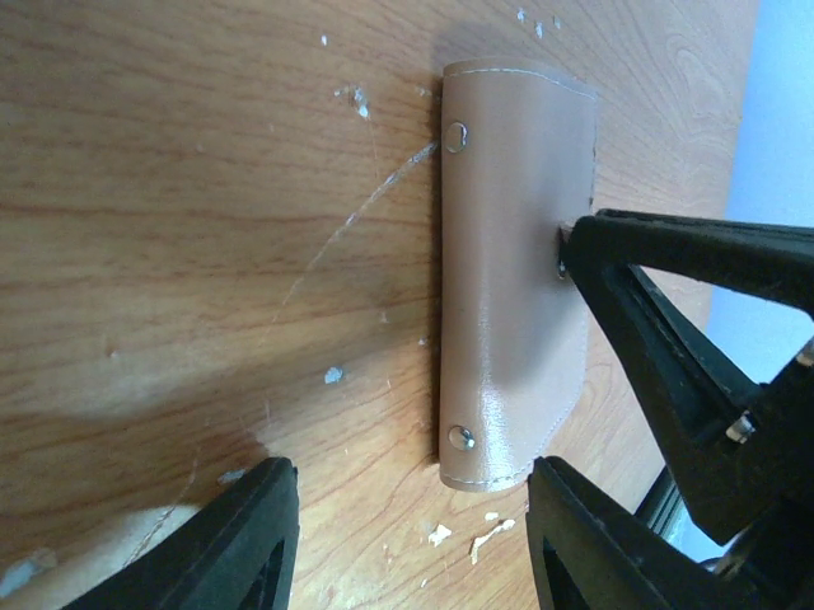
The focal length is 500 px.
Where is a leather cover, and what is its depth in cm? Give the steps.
Pixel: (518, 181)
Edges: (516, 482), (519, 60)
Apparent span = √((519 − 516)² + (482 − 60)²) = 422 px
True span ≈ 10.4 cm
Distance = focal length × true span / apparent span = 500 × 10.4 / 422 = 12.3 cm
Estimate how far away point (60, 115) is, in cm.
6.1
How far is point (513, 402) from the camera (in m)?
0.128
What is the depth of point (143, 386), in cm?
7.3
